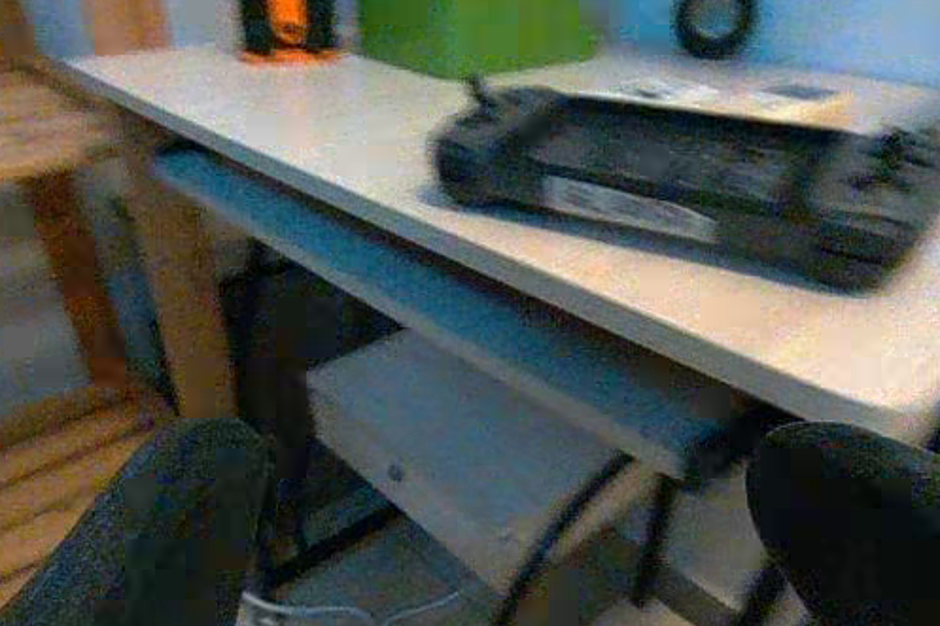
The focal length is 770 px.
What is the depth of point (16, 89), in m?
0.89
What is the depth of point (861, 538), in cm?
8.0
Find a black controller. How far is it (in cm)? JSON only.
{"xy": [833, 207], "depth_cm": 25.4}
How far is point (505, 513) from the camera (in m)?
0.68
